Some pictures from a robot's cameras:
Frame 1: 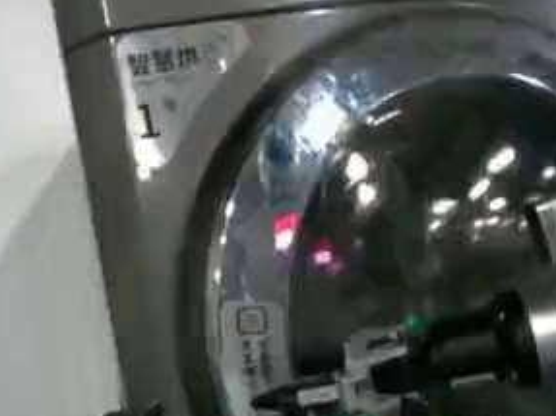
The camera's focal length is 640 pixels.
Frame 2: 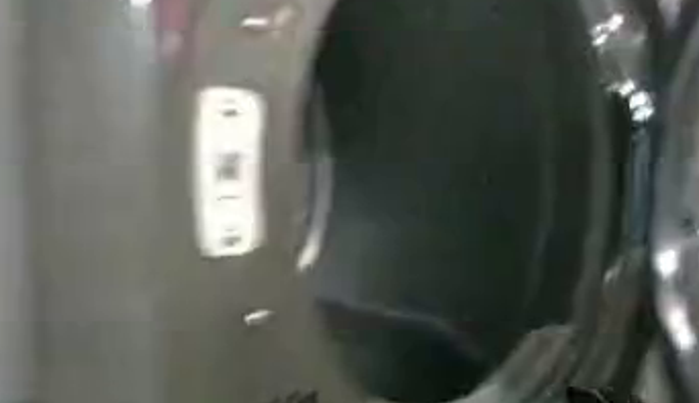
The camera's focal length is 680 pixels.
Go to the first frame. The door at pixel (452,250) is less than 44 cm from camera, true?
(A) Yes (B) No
(B)
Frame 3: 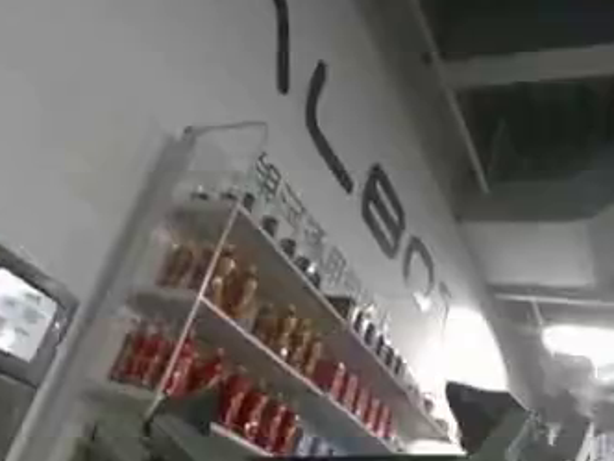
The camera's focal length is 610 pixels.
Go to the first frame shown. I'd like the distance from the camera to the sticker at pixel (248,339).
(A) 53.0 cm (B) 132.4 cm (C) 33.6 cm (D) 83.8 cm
(A)
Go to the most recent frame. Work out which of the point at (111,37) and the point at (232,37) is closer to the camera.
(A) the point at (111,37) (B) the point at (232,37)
(A)
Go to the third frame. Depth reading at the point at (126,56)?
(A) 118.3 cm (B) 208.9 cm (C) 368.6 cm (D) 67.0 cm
(B)
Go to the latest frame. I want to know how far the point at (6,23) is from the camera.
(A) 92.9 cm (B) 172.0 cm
(B)
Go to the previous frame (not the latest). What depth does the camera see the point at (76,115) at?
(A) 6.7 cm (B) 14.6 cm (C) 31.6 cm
(C)
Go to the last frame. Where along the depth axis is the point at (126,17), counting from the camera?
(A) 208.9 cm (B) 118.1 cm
(A)
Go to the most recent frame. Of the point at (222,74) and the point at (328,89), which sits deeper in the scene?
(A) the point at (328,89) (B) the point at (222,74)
(A)
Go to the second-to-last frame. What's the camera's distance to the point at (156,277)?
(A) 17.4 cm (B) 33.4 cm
(B)
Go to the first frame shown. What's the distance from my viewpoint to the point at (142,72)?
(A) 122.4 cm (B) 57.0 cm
(B)
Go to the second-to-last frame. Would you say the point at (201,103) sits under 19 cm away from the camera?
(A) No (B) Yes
(A)
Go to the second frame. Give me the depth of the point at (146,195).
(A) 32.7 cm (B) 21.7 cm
(A)
